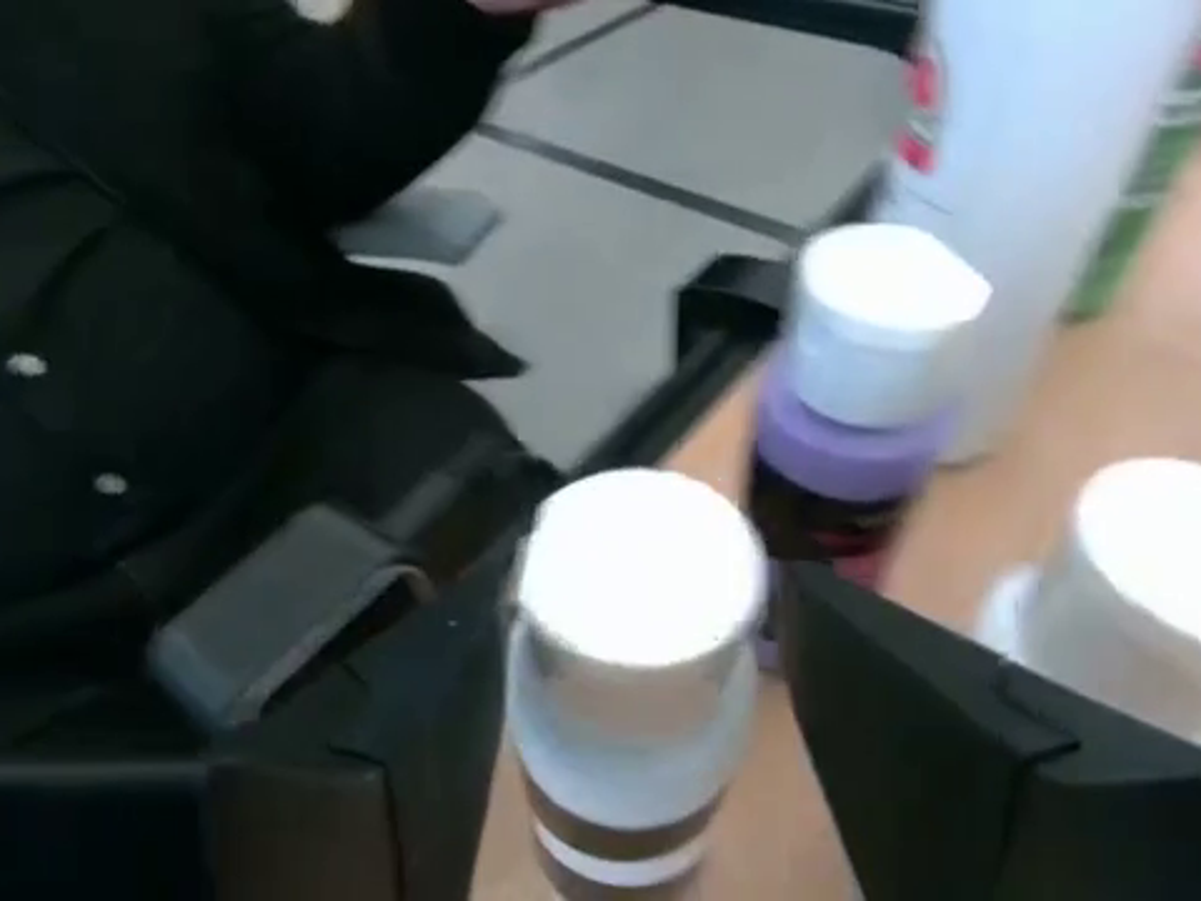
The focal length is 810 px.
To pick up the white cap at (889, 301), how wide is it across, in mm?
25 mm
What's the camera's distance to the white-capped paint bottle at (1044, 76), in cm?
14.9 cm
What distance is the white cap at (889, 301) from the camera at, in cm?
11.9 cm
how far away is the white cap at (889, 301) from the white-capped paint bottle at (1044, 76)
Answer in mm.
70 mm
